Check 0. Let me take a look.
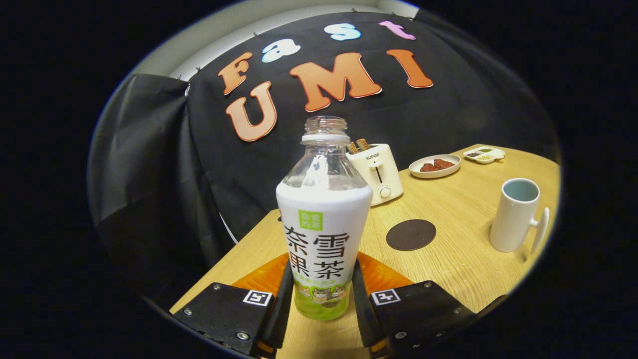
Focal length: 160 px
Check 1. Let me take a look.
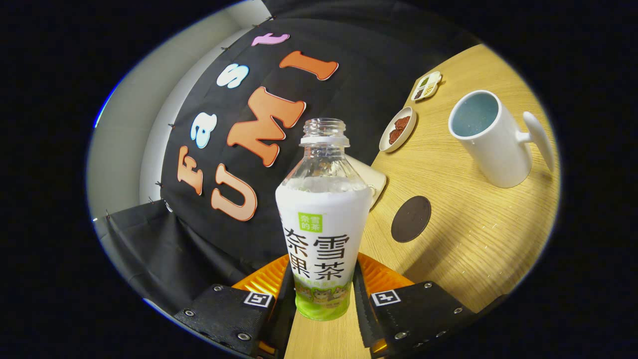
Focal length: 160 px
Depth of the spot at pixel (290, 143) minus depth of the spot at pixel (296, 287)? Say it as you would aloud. Five hundred fifty-two millimetres.
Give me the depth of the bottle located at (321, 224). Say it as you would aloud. Seventy-nine millimetres.
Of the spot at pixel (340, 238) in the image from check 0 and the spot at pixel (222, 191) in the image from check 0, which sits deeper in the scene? The spot at pixel (222, 191) in the image from check 0.
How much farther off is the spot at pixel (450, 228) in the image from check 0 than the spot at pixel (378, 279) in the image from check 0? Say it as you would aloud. One hundred twenty-eight millimetres.
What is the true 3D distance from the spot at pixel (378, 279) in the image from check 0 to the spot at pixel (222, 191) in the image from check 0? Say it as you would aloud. Nine hundred twenty millimetres.
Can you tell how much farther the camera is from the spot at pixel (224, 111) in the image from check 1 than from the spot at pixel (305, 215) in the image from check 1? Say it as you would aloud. Five hundred sixty-seven millimetres.
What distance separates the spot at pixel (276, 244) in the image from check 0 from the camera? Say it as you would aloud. Four hundred eight millimetres.
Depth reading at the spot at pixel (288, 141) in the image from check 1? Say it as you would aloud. Six hundred fifty-seven millimetres.
